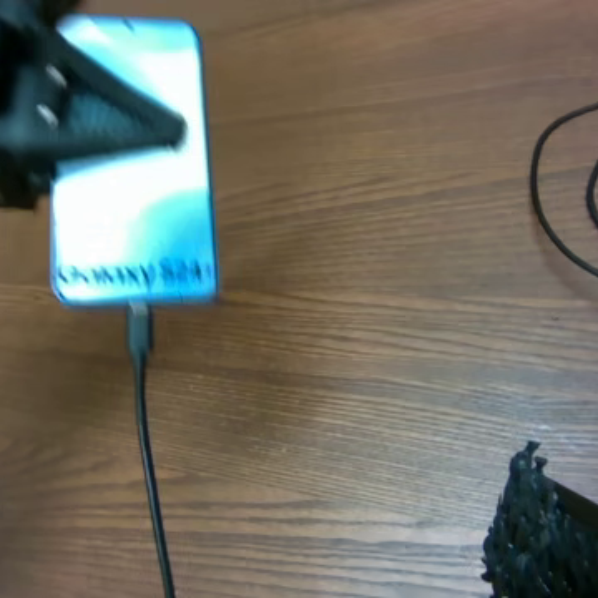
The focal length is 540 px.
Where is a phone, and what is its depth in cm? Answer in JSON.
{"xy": [133, 226], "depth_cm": 25.9}
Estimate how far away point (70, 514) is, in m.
0.444
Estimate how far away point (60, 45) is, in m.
0.241
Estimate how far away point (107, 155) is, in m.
0.258
